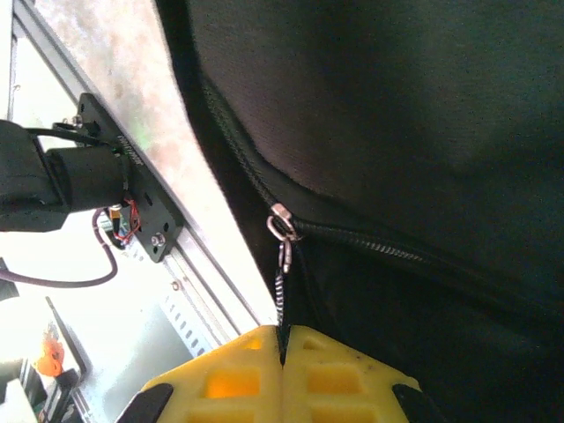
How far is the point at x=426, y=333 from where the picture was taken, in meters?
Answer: About 0.201 m.
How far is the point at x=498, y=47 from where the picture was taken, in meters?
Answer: About 0.162 m.
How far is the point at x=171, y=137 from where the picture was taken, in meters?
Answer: About 0.307 m.
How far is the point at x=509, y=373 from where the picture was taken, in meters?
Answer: About 0.181 m.
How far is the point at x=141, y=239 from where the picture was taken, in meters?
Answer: About 0.360 m.
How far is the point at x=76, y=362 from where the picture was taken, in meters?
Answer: About 0.575 m.
